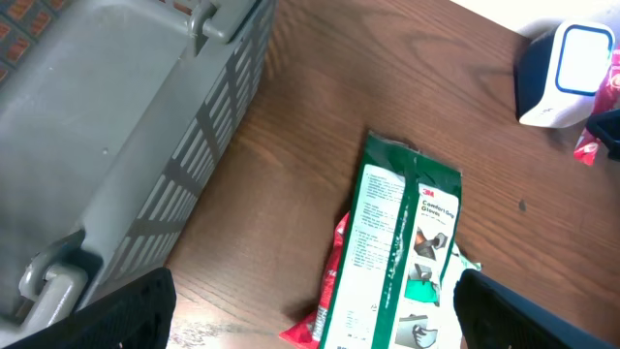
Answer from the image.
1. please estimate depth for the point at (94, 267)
Approximately 15.6 centimetres.
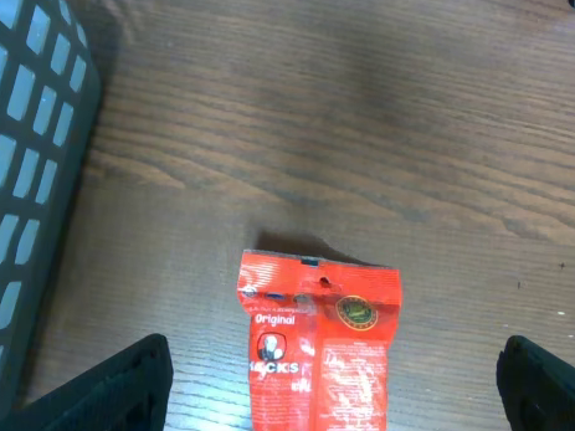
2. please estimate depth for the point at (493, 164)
Approximately 29.8 centimetres.
